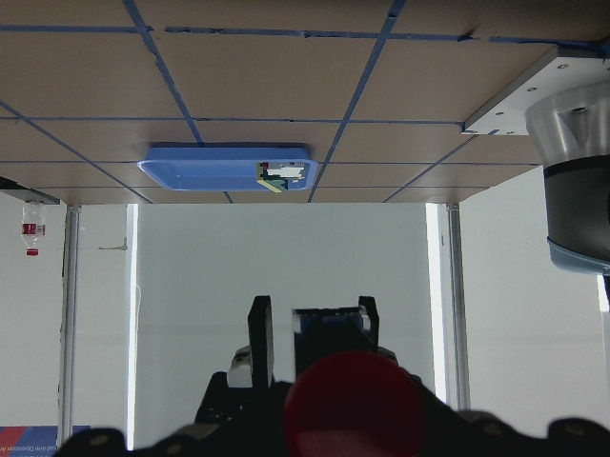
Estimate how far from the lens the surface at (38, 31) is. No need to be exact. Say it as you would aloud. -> forty-three centimetres
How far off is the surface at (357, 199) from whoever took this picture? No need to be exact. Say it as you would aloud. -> one hundred thirty-five centimetres
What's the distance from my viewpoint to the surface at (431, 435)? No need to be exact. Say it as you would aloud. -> eleven centimetres
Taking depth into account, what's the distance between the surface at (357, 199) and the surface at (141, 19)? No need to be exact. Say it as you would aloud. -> ninety-nine centimetres
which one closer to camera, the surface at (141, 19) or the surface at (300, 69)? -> the surface at (141, 19)
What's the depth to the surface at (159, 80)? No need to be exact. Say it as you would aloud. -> fifty-four centimetres
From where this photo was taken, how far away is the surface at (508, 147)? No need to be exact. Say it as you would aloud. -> eighty-four centimetres
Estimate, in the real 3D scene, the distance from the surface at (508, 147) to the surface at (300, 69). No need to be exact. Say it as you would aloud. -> fifty centimetres
